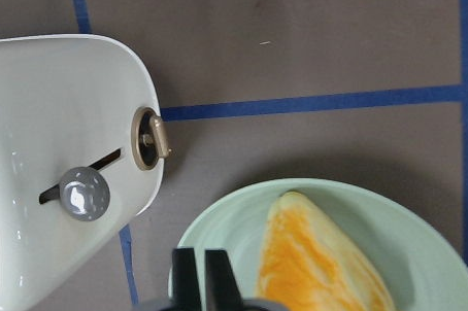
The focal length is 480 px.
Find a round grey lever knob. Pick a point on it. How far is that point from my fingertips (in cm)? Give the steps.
Where the fingertips would meet: pixel (199, 282), depth ≈ 16.0 cm
Round grey lever knob: pixel (84, 187), depth ≈ 20.7 cm
Forward = object depth - fingertip depth = 20.7 - 16.0 = 4.7 cm
Right of the fingertips ≈ -4.7 cm
Down from the fingertips ≈ -2.3 cm
Total distance = √(forward² + right² + down²) = √(4.7² + (-4.7)² + (-2.3)²) = 7.0 cm
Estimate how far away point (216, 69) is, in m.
0.32
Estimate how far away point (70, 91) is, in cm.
24.1
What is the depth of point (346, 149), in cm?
30.7
